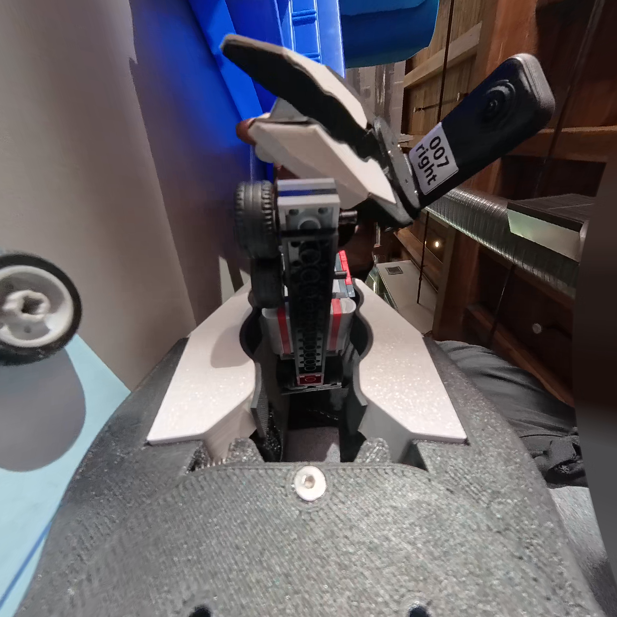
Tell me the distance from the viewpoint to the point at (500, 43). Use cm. 263.6 centimetres
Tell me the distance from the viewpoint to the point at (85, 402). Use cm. 6.7 centimetres
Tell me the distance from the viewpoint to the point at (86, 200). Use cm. 7.3 centimetres
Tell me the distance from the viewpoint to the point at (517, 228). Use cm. 207.3 centimetres
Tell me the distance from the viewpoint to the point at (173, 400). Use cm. 7.0 centimetres
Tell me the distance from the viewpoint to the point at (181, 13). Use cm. 14.1 centimetres
